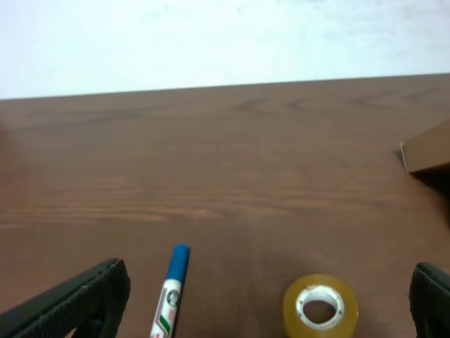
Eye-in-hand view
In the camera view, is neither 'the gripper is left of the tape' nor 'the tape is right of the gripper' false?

yes

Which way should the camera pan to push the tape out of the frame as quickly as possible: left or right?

left

